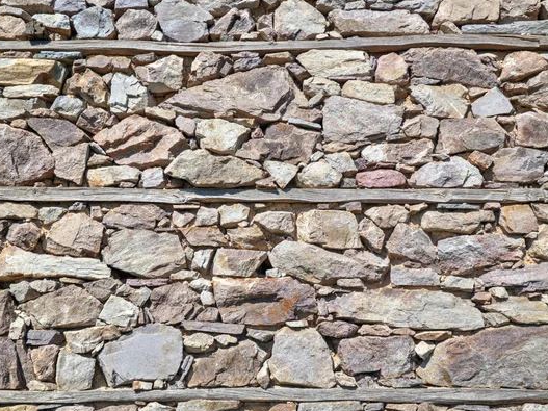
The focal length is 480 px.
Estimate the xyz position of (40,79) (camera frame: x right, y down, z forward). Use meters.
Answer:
(-1.42, -0.76, 2.92)

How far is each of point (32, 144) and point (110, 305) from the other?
1060 mm

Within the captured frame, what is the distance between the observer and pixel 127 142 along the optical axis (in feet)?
9.38

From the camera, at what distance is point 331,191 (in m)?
2.84

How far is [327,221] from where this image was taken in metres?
2.82

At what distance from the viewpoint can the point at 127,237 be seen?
9.21ft

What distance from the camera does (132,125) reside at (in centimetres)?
287

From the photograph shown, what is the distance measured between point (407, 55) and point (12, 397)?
3.04 meters

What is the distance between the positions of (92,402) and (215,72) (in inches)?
80.4

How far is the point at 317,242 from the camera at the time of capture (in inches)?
111

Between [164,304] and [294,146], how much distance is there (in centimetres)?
119

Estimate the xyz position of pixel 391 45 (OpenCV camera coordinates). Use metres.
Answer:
(0.72, -0.98, 2.97)

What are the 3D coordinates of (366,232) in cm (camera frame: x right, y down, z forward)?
(54, 16, 282)

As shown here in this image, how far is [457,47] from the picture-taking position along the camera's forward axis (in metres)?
3.00

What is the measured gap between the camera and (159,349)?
2.74 metres

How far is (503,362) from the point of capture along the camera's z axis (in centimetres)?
277

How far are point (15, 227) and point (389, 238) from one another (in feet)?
7.20

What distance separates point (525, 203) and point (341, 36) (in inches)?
58.7
